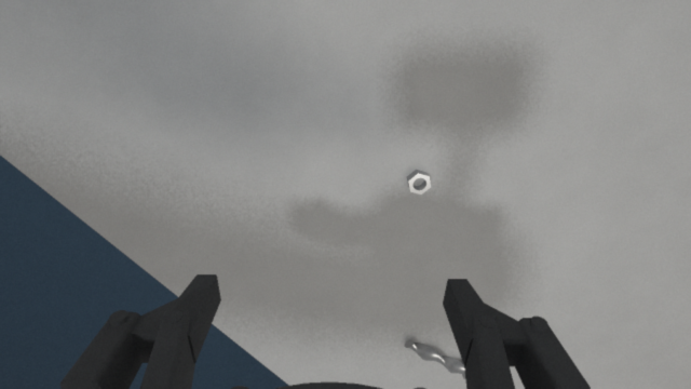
In terms of distance to the camera, between point [76, 231] and point [358, 91] the larger belongs to point [76, 231].
Between point [59, 125] and point [28, 179], the lens is nearest to point [59, 125].
The camera is separated from the nut at [421, 187] by 22.6cm.
A straight line from the nut at [421, 187] to point [262, 97] would be 10.9cm long.
